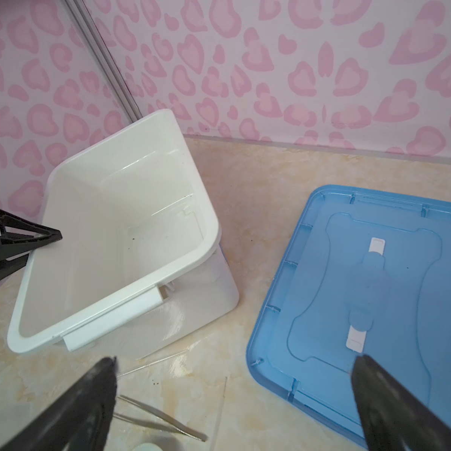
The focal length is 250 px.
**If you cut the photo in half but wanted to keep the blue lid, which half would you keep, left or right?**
Right

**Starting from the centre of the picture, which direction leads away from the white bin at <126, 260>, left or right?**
Right

